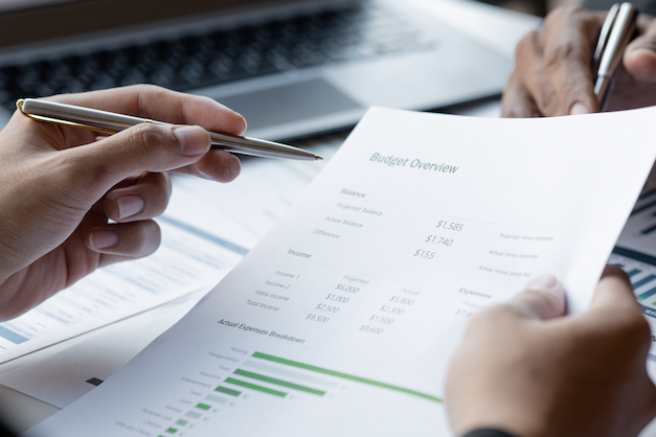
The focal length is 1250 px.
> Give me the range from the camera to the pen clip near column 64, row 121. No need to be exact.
52 centimeters
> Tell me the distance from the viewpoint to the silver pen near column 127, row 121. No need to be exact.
52 centimeters
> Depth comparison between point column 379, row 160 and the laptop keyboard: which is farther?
The laptop keyboard
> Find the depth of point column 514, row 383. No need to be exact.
39 centimeters
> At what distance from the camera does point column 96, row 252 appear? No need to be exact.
54 centimeters
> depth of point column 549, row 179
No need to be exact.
47 centimeters
